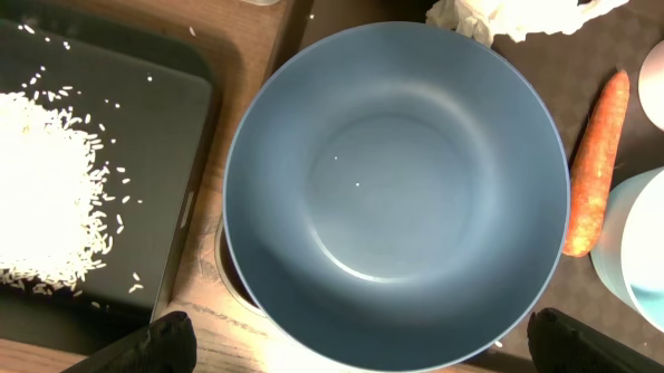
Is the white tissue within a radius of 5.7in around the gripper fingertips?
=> Nope.
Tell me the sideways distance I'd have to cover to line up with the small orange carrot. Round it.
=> Seen from the wrist camera, the small orange carrot is offset from the fingertips by 6in to the right.
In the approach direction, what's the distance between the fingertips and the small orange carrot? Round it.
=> The gripper's remaining advance to be level with the small orange carrot is 6in.
